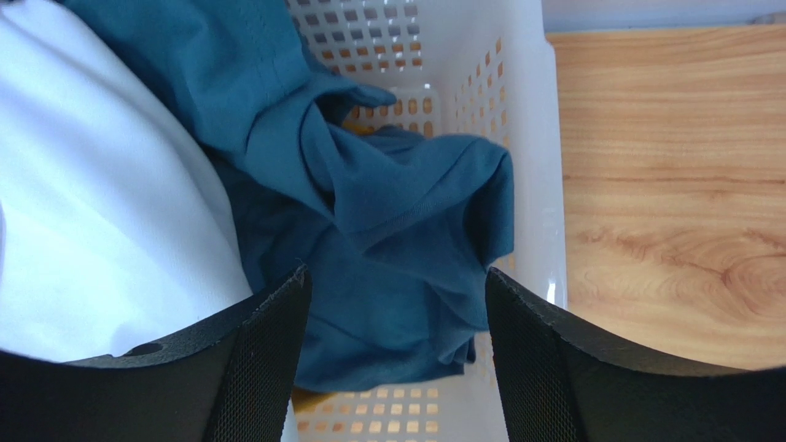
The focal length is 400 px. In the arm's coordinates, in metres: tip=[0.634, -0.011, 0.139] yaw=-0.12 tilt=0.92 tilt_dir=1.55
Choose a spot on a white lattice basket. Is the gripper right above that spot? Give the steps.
White lattice basket: at (526, 139)
Going straight down, the gripper lands at: (408, 268)
Gap right in the image ≈ 0.050 m
Gap up in the image ≈ 0.055 m
Image right, in the arm's axes = (cos(yaw), sin(yaw)) = (cos(-0.12), sin(-0.12)) = (0.993, -0.120)
Image up, in the arm's axes = (-sin(yaw), cos(yaw)) = (0.120, 0.993)
Move = gap right * image right + gap up * image up = 0.050 * (0.993, -0.120) + 0.055 * (0.120, 0.993) = (0.056, 0.049) m
Goal = tip + move = (0.634, -0.011) + (0.056, 0.049) = (0.690, 0.038) m
Distance to move = sqrt(0.056^2 + 0.049^2) = 0.074 m
Lined up (within 0.02 m)? 0.074 >= 0.02, so no
